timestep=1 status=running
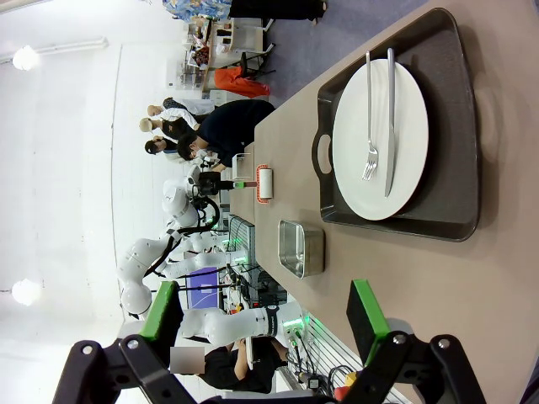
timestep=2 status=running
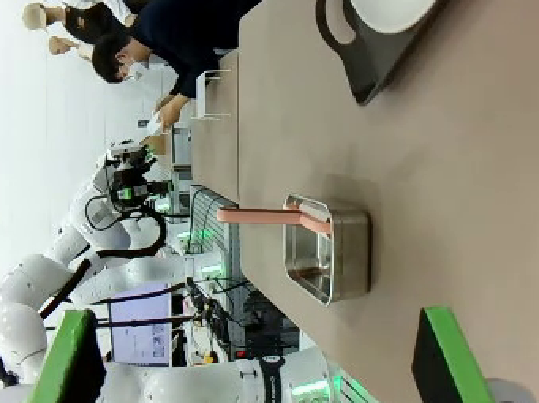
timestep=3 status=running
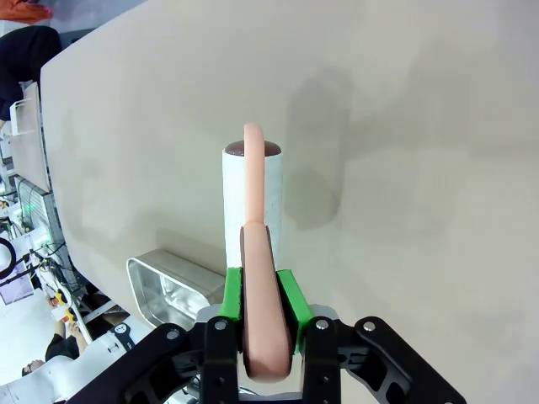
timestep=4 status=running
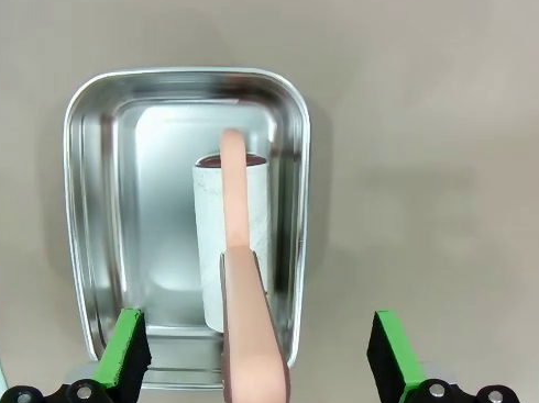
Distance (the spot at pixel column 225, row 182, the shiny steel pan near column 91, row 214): 0.09 m.
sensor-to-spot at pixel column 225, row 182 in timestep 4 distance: 0.19 m.
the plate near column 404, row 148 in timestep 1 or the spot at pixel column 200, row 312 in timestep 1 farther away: The spot at pixel column 200, row 312 in timestep 1.
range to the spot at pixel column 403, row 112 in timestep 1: 0.40 m.
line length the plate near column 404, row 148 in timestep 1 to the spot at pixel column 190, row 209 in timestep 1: 0.94 m.
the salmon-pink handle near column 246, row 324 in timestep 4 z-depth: 0.12 m.
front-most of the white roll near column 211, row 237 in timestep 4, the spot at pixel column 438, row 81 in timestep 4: The white roll near column 211, row 237 in timestep 4.
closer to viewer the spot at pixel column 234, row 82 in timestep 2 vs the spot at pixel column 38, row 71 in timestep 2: The spot at pixel column 234, row 82 in timestep 2.
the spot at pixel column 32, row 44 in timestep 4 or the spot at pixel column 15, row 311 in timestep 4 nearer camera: The spot at pixel column 32, row 44 in timestep 4.
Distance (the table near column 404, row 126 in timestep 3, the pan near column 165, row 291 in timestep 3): 0.44 m.
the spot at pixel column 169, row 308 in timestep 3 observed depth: 0.48 m.
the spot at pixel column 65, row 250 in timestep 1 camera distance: 3.75 m.
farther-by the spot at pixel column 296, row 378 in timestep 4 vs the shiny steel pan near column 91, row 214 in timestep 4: 0.07 m.
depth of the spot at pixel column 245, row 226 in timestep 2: 1.28 m.
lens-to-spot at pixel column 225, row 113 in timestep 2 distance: 2.36 m.
